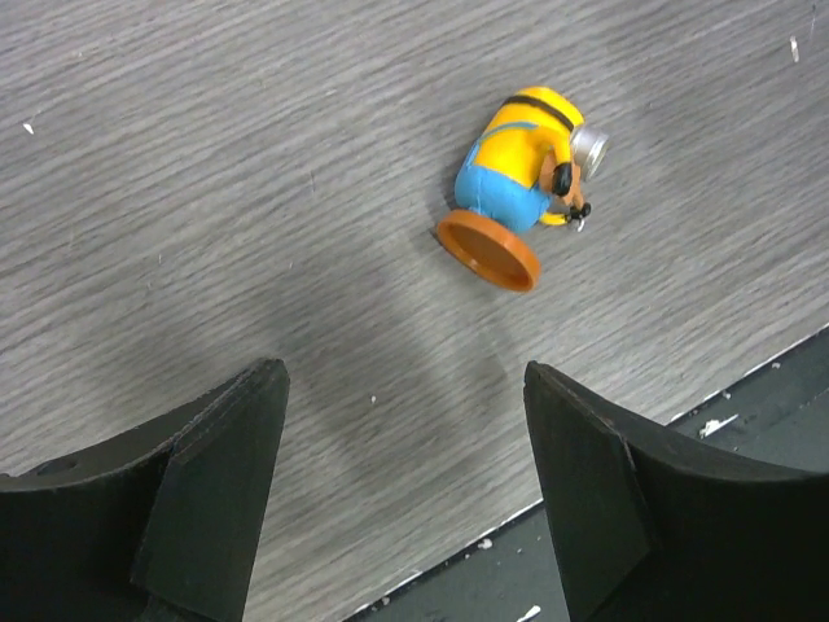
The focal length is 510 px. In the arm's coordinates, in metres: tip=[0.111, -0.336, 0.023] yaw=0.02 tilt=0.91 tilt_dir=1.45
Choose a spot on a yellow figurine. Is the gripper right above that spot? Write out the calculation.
Yellow figurine: at (531, 161)
Where the gripper would land: (399, 373)
Offset right in the picture ≈ 0.032 m
Offset up in the picture ≈ 0.059 m
Picture right, in the arm's axes = (cos(yaw), sin(yaw)) = (cos(0.02), sin(0.02)) = (1.000, 0.020)
Picture up, in the arm's axes = (-sin(yaw), cos(yaw)) = (-0.020, 1.000)
Move = offset right × picture right + offset up × picture up = 0.032 × (1.000, 0.020) + 0.059 × (-0.020, 1.000) = (0.031, 0.060) m
New position = tip + move = (0.111, -0.336) + (0.031, 0.060) = (0.142, -0.276) m
Distance to move = √(0.031² + 0.060²) = 0.068 m
Lined up (within 0.02 m)? 0.068 ≥ 0.02, so no
